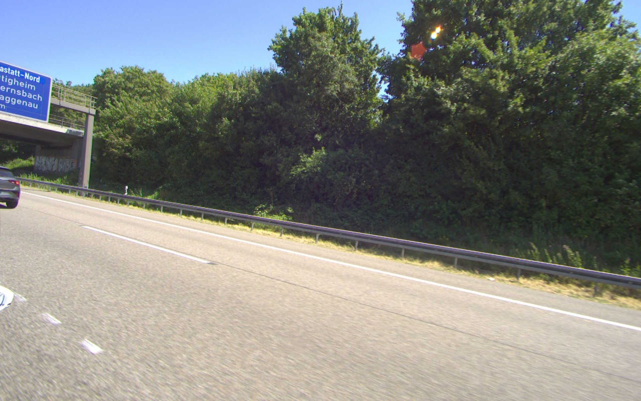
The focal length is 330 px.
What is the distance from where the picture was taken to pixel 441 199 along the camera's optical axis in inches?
649

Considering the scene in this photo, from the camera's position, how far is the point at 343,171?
64.6 feet

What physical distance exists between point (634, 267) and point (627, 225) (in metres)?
1.60

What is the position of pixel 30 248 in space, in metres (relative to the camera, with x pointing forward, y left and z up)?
(6.61, 5.86, -0.75)

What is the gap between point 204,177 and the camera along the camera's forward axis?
2695cm

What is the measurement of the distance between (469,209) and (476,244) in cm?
154

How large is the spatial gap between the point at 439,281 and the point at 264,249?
219 inches

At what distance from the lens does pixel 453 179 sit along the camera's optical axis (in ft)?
54.7

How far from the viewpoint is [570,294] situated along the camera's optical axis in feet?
31.3

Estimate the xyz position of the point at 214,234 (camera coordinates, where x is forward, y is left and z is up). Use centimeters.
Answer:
(1308, 428, -97)

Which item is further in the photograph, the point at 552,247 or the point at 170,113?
the point at 170,113

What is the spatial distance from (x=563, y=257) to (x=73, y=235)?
54.4 ft

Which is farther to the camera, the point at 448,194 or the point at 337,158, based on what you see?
the point at 337,158

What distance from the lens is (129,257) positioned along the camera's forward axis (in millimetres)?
6926

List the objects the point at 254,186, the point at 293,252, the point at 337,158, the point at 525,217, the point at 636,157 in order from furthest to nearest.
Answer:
the point at 254,186 → the point at 337,158 → the point at 525,217 → the point at 636,157 → the point at 293,252

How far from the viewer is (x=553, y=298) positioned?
8.81 metres

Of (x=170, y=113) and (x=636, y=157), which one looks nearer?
(x=636, y=157)

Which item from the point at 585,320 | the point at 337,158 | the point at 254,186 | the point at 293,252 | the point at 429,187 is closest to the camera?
the point at 585,320

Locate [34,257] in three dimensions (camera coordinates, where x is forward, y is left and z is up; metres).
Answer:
(5.95, 5.19, -0.83)

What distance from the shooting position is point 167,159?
2815 cm

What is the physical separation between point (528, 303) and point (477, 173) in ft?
29.4

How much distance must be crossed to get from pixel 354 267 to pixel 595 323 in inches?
214

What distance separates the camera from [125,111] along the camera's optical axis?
109 ft
